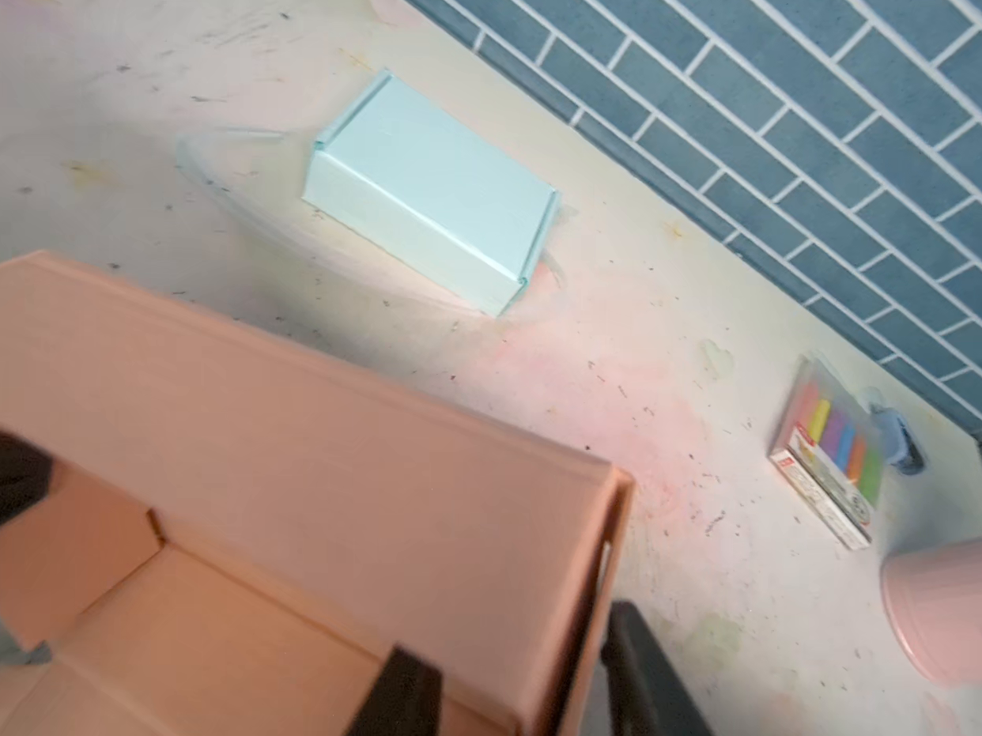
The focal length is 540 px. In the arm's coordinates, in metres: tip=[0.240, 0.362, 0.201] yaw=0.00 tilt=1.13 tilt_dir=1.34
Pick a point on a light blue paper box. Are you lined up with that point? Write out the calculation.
Light blue paper box: at (407, 177)
Where the gripper would land if it went straight down: (512, 632)
Gap right in the image: about -0.006 m
Gap up in the image: about 0.260 m
Image right, in the arm's axes = (cos(yaw), sin(yaw)) = (cos(0.00), sin(0.00)) = (1.000, 0.000)
Image up, in the arm's axes = (-sin(yaw), cos(yaw)) = (0.000, 1.000)
Move = gap right * image right + gap up * image up = -0.006 * (1.000, 0.000) + 0.260 * (0.000, 1.000) = (-0.006, 0.260) m
New position = tip + move = (0.240, 0.362) + (-0.006, 0.260) = (0.234, 0.622) m
Length of the move = sqrt((-0.006)^2 + 0.260^2) = 0.260 m
Lined up (within 0.02 m)? 0.260 >= 0.02, so no
